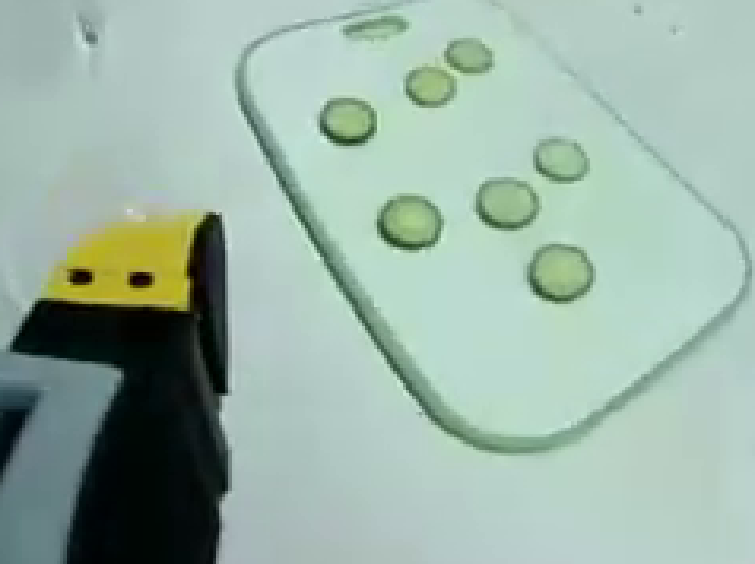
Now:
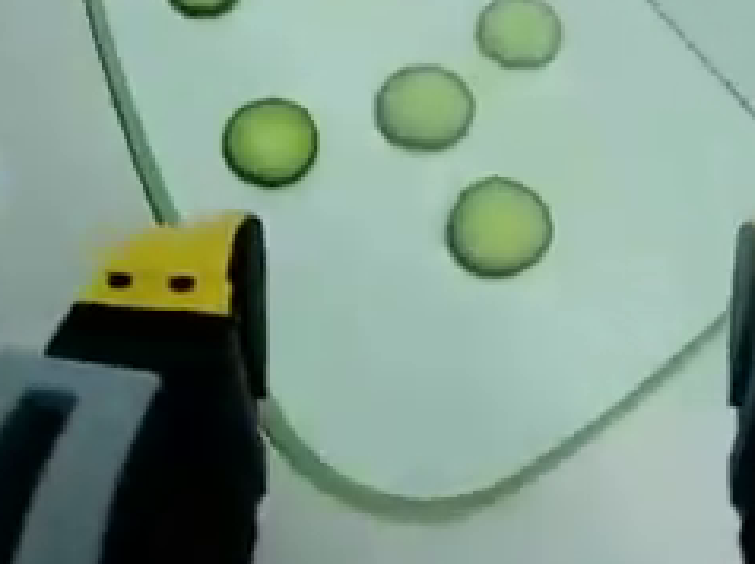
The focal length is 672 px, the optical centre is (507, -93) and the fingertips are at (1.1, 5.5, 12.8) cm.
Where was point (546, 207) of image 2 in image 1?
[589, 261]
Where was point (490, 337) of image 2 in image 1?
[559, 336]
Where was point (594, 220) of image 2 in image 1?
[619, 269]
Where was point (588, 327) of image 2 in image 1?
[623, 330]
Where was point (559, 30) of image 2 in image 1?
[587, 159]
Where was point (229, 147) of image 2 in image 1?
[384, 225]
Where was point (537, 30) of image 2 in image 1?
[573, 159]
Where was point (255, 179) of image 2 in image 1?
[403, 244]
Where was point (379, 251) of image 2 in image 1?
[485, 285]
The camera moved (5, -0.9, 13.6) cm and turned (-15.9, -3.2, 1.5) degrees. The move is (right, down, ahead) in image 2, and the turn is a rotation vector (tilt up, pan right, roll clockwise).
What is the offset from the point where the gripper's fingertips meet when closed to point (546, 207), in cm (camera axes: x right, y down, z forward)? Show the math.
Same point in image 1: (589, 261)
Lens distortion: too large to triangulate
Depth ≈ 20.0 cm
Right of the camera ≈ 1.2 cm
Down from the camera ≈ 9.7 cm
Offset = (right, down, depth) - fingertips = (1.2, 9.7, 20.0) - (1.1, 5.5, 12.8) = (0.1, 4.2, 7.2) cm
Would the fingertips close on that exact spot? no
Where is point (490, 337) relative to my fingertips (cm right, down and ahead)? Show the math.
Same point in image 1: (559, 336)
Lens distortion: too large to triangulate
Depth ≈ 16.8 cm
Right of the camera ≈ -0.5 cm
Down from the camera ≈ 12.7 cm
Offset = (right, down, depth) - fingertips = (-0.5, 12.7, 16.8) - (1.1, 5.5, 12.8) = (-1.6, 7.2, 4.0) cm
Would the fingertips close on that exact spot? no
